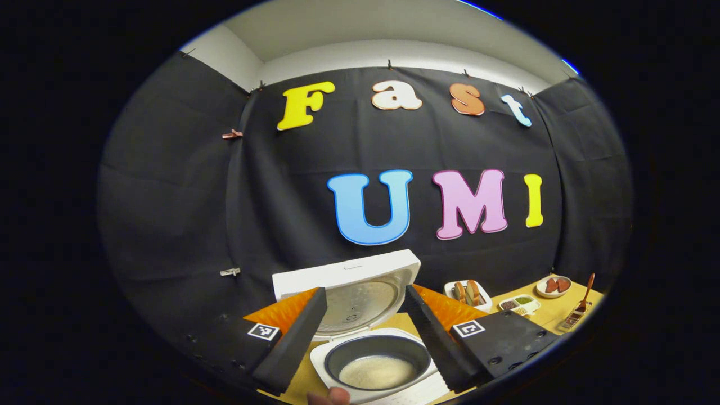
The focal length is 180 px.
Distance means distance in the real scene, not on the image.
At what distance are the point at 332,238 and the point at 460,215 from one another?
52.5 centimetres

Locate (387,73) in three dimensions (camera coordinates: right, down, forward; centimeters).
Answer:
(15.4, -82.8, 72.6)

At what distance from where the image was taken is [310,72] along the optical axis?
0.77 m

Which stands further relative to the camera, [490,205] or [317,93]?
[317,93]

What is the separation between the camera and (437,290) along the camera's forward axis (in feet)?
2.06

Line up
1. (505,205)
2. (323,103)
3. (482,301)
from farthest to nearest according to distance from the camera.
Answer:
(323,103) → (505,205) → (482,301)

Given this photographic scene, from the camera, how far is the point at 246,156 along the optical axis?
2.395 feet

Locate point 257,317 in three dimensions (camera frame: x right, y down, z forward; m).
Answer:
(-0.066, 0.081, 0.080)

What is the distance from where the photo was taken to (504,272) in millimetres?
564

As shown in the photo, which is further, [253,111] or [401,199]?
[253,111]

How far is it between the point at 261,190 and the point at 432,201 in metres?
0.72

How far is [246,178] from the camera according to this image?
0.72 m

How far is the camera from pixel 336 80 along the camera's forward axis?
2.450 ft

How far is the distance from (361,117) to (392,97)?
0.692 ft

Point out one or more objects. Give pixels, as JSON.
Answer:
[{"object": "white rice cooker", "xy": [338, 369]}, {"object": "dark inner pot", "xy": [377, 360]}]

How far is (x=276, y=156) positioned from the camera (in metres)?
0.74

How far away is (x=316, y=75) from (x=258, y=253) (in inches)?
43.97

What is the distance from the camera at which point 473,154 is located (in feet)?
2.12
